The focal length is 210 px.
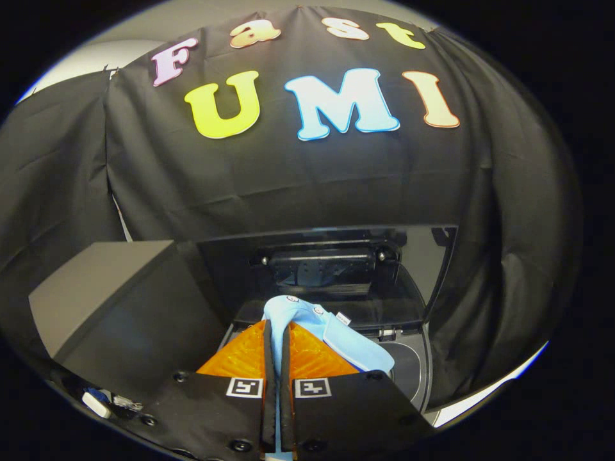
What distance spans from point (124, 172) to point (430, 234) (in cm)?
105.7

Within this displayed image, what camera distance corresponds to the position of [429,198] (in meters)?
0.673

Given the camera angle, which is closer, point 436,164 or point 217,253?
point 217,253

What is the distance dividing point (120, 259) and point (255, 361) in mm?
322

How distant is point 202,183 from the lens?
73.2 centimetres

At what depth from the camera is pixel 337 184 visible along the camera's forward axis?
2.308 feet

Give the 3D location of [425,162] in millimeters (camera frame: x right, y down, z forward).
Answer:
(422, -272, 620)

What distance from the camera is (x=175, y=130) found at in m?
0.633

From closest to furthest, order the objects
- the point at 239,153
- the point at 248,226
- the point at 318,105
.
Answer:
1. the point at 318,105
2. the point at 239,153
3. the point at 248,226

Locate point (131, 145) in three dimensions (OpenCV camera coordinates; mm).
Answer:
(-736, -446, 592)

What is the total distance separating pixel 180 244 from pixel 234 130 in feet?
1.960

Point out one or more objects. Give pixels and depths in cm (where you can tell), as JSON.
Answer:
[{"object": "washing machine lid", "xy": [340, 274], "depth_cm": 26.6}, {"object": "grey box-like cabinet", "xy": [116, 294], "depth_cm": 15.6}, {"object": "light-blue garment", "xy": [314, 326]}]

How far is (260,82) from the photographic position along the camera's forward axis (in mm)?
568

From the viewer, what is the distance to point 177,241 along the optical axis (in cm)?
80.0

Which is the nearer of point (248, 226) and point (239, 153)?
point (239, 153)

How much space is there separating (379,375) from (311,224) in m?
0.724

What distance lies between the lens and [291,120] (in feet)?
2.050

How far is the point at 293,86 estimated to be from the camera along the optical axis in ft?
1.856
